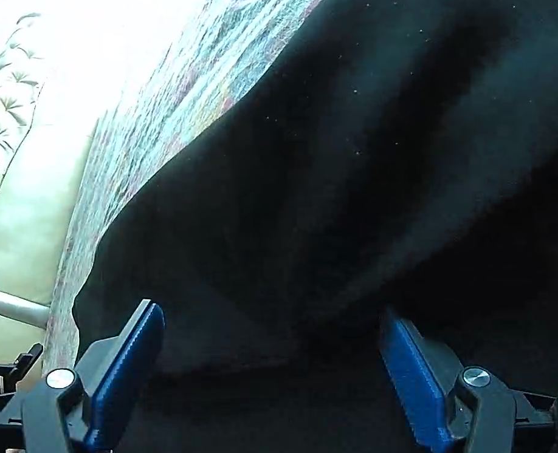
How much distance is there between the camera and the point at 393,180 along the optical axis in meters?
0.124

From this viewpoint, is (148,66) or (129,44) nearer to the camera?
(148,66)

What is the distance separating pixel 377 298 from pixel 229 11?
0.364m

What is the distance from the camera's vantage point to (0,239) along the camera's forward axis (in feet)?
3.011

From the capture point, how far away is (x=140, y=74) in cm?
80.6

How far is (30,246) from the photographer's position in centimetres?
95.5

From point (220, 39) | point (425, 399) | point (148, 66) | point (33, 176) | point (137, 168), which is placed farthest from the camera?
point (33, 176)

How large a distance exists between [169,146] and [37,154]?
1000 millimetres

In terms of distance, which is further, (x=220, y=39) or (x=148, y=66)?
(x=148, y=66)

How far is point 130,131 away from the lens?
63.7 cm

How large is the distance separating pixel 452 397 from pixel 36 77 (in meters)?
1.621

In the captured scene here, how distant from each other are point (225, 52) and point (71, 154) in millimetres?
1039

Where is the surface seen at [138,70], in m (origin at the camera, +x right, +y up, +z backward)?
(-0.358, 0.396, -0.843)

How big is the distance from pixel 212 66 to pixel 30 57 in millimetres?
1403

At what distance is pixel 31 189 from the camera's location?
1.020 metres

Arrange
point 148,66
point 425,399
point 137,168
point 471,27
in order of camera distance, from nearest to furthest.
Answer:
1. point 425,399
2. point 471,27
3. point 137,168
4. point 148,66

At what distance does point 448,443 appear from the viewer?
6.4 centimetres

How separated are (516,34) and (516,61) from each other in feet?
0.040

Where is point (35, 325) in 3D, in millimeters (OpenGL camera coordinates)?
(-684, -291, -867)

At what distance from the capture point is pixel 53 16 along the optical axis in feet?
4.251

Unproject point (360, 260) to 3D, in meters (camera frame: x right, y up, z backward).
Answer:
(0.029, -0.012, -0.131)

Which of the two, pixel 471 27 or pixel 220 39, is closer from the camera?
pixel 471 27

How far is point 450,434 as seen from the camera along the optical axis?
6.5 cm
